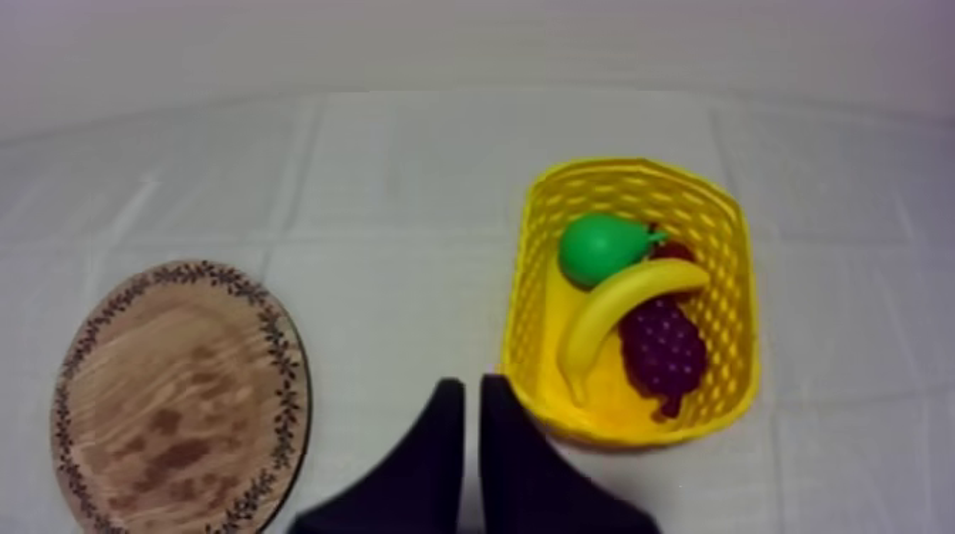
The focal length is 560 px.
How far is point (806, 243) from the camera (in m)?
0.507
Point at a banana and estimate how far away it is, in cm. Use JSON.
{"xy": [617, 315], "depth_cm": 41.7}
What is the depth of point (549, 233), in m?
0.472
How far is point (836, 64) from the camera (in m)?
0.558
